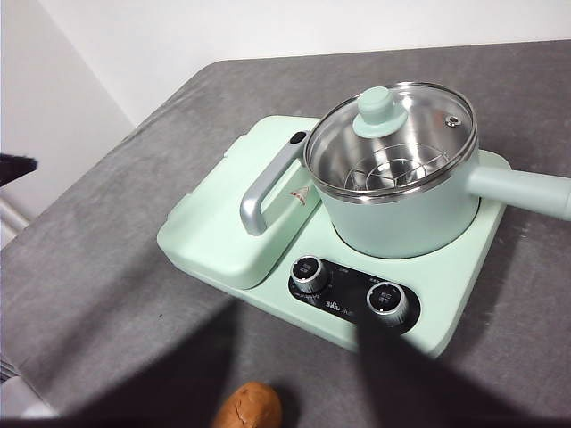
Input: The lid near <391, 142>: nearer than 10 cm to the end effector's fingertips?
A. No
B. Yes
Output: A
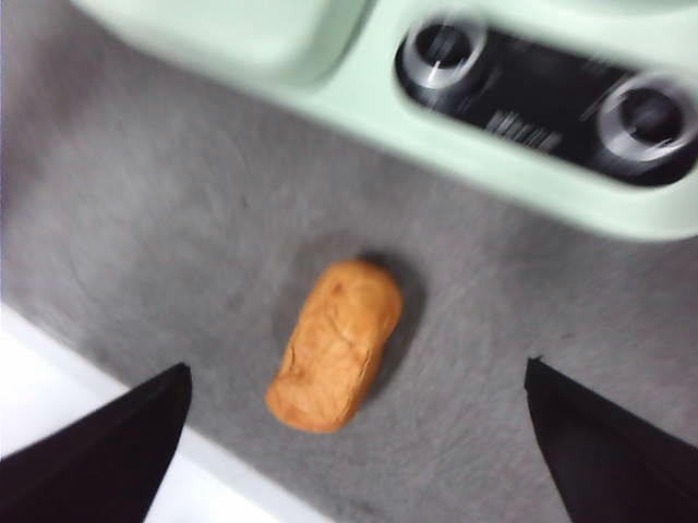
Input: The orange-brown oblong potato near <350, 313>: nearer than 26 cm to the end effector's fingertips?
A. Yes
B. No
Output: A
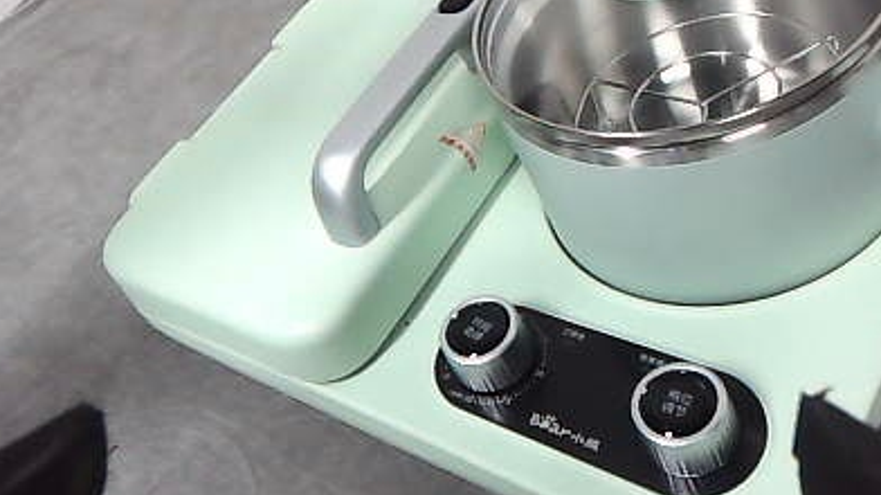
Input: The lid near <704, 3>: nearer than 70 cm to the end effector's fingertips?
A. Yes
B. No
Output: A
